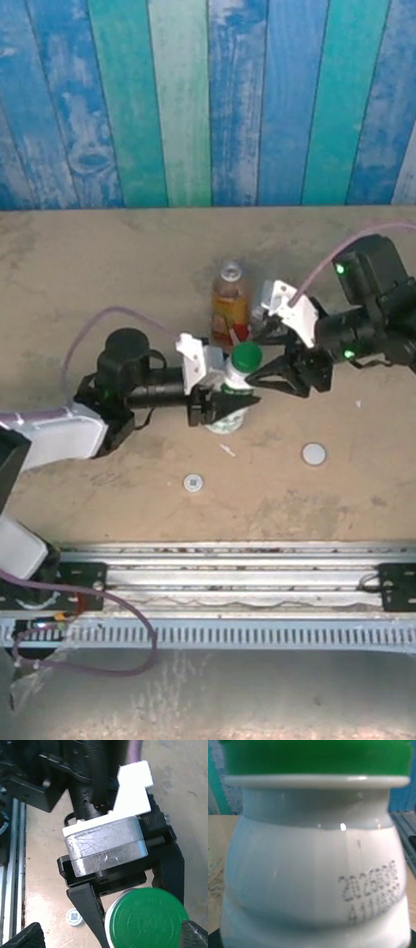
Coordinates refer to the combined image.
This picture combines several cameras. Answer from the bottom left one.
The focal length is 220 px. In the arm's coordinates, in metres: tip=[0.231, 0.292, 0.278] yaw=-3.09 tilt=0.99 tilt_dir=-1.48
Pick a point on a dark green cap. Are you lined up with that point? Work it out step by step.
Dark green cap: pixel (145, 927)
Where the gripper would land, going straight down: (113, 936)
Gap right in the image ≈ 0.015 m
Gap up in the image ≈ 0.004 m
Image right, in the arm's axes = (cos(yaw), sin(yaw)) = (cos(-3.09), sin(-3.09)) = (-0.999, -0.052)
Image up, in the arm's axes = (-sin(yaw), cos(yaw)) = (0.052, -0.999)
Move = gap right · image right + gap up · image up = 0.015 · (-0.999, -0.052) + 0.004 · (0.052, -0.999) = (-0.015, -0.005) m
New position = tip + move = (0.231, 0.292) + (-0.015, -0.005) = (0.216, 0.287) m
Length of the move = √((-0.015)² + (-0.005)²) = 0.016 m
Lined up (within 0.02 m)? 0.016 < 0.02, so yes
